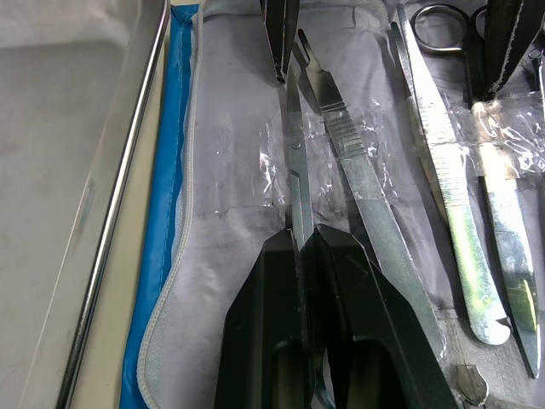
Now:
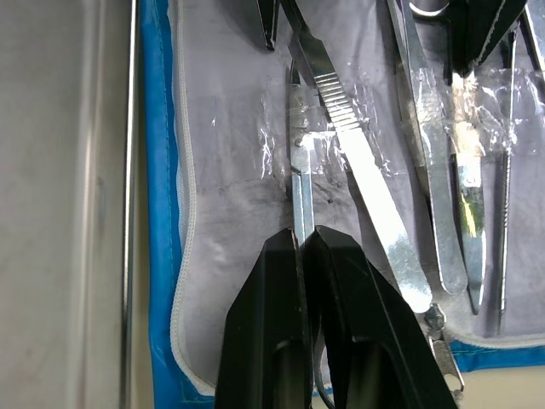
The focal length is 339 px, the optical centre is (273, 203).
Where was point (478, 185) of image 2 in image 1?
[516, 210]
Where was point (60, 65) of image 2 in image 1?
[96, 111]
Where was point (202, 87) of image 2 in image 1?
[213, 120]
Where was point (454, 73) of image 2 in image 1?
[474, 99]
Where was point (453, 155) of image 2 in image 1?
[480, 178]
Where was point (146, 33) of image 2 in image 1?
[167, 77]
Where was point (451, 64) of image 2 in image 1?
[471, 91]
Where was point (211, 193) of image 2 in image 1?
[210, 218]
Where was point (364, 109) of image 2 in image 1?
[372, 135]
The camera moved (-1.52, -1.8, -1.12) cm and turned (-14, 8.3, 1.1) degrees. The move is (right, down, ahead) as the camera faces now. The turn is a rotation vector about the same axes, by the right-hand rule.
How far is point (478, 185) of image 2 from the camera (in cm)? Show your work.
Same point in image 1: (516, 210)
Lens distortion: small
Without the rotation = (516, 210) rotated by (14, -8.3, -1.1) degrees = (452, 125)
Shift in y = 125 - 185 = -60 px
Pixels from centre = 125 - 203 = -78 px
Depth = (focal length * move down - pixels from centre * move ahead) / shift = (339 * (-1.8) - (-78) * (-1.12)) / (-60) = (-610.2 - 87.36) / (-60) = -697.56 / (-60) = 11.6 cm
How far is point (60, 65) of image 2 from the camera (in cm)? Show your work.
Same point in image 1: (96, 111)
Lens distortion: small
Without the rotation = (96, 111) rotated by (14, -8.3, -1.1) degrees = (-1, 3)
Shift in y = 3 - 65 = -62 px
Pixels from centre = 3 - 203 = -200 px
Depth = (focal length * move down - pixels from centre * move ahead) / shift = (339 * (-1.8) - (-200) * (-1.12)) / (-62) = (-610.2 - 224) / (-62) = -834.2 / (-62) = 13.5 cm
